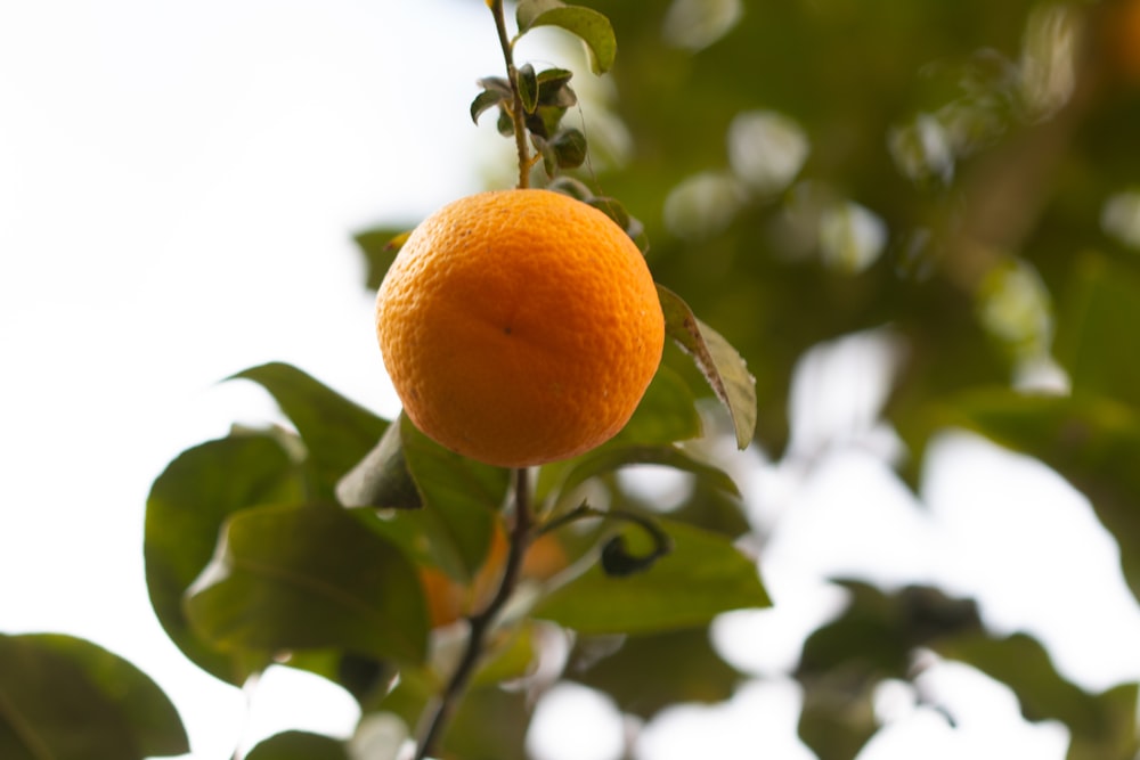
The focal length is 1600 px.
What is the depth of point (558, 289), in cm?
35.3
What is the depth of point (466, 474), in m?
0.438
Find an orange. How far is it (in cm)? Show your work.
Pixel: (520, 326)
Edges: (376, 303), (661, 349)
Size in pixels = sqrt((661 - 376)^2 + (349 - 303)^2) = 289 px
Real size: about 6.4 cm
Distance = focal length * real size / size in pixels = 1600 * 6.4 / 289 = 35.4 cm
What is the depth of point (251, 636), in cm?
45.3
